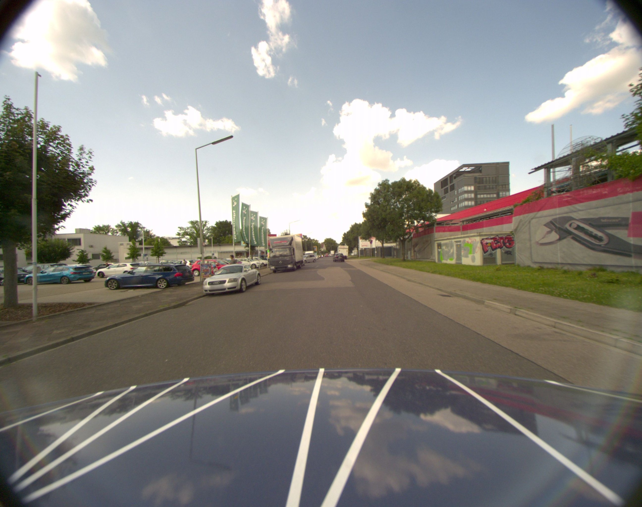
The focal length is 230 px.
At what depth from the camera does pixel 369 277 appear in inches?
621

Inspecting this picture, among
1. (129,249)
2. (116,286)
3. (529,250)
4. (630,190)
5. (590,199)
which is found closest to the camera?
(630,190)

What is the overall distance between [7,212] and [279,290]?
32.8 ft

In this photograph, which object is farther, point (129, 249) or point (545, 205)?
point (129, 249)

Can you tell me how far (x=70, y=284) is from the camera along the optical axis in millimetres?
17755

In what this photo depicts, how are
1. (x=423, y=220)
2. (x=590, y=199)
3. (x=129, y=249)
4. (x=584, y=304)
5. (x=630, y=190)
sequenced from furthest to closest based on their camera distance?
(x=129, y=249)
(x=423, y=220)
(x=590, y=199)
(x=630, y=190)
(x=584, y=304)

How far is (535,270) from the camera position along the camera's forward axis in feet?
43.9

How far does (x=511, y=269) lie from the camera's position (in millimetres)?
14753

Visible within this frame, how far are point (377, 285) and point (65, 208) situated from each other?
552 inches

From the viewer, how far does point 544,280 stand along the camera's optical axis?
10.1 m

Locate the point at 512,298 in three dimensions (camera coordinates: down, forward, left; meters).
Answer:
(1.48, 7.87, -6.62)

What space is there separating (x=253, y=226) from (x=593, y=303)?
25545mm

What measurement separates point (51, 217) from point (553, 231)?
2296 centimetres

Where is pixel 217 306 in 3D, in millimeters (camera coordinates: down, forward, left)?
(1861, 8370, 3884)

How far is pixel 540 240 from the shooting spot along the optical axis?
42.4 ft

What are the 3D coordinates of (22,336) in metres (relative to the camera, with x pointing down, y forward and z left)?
(1.98, 5.53, 7.37)

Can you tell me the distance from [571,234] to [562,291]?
227 inches

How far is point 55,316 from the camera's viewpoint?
780 cm

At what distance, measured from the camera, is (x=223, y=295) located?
383 inches

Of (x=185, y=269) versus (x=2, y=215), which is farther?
(x=185, y=269)

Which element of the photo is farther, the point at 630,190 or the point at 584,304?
the point at 630,190

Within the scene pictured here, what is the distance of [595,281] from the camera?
28.9ft

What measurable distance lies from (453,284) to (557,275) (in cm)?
490
